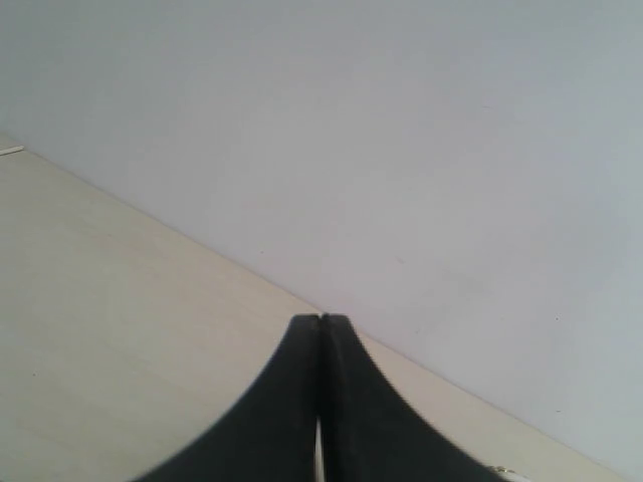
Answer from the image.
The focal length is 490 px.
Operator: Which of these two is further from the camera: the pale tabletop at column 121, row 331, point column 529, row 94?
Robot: Point column 529, row 94, by depth.
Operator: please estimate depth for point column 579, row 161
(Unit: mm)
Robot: Roughly 574 mm.
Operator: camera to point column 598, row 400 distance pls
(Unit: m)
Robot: Point column 598, row 400 sits about 0.688 m away.
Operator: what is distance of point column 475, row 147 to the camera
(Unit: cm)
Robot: 58.0 cm.
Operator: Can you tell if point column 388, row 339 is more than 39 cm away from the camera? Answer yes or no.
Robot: Yes
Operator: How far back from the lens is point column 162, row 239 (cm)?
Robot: Maybe 63.5 cm.
